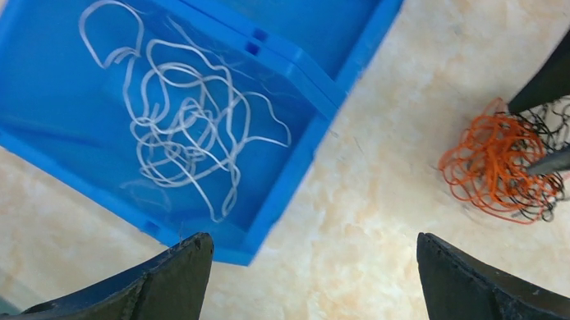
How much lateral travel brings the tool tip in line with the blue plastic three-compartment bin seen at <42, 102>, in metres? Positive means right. -0.231
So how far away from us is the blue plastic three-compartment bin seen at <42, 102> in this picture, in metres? 0.299
